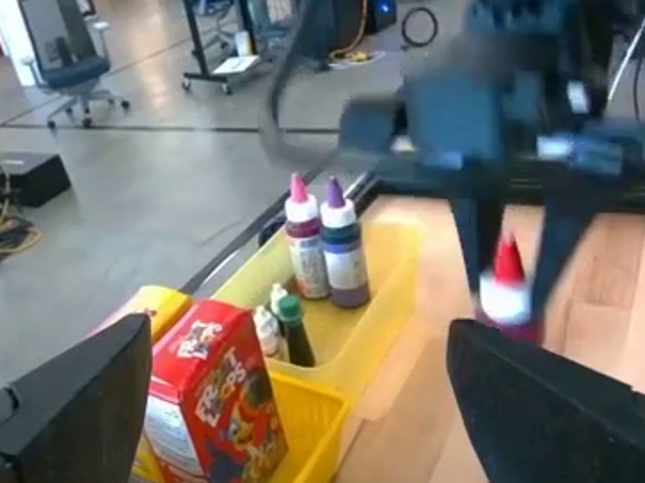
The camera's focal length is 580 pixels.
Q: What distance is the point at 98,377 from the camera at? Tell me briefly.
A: Looks like 0.08 meters.
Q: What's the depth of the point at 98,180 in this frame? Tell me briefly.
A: Approximately 3.26 meters.
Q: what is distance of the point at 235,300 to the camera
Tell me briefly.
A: 0.47 meters.
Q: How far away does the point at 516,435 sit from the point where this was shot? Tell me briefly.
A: 0.09 meters from the camera.
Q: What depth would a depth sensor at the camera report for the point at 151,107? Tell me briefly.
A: Around 4.39 meters.
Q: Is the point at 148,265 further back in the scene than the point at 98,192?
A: no
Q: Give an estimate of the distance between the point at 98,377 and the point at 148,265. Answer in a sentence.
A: I get 2.37 meters.
